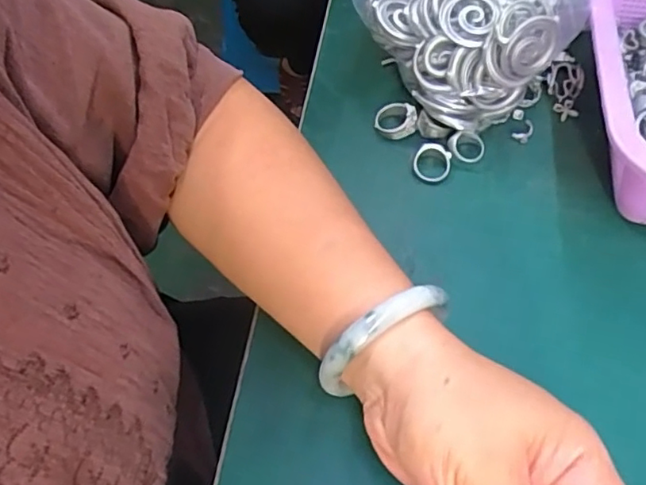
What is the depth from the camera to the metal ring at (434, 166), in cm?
36.7
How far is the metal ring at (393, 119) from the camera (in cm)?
38.4
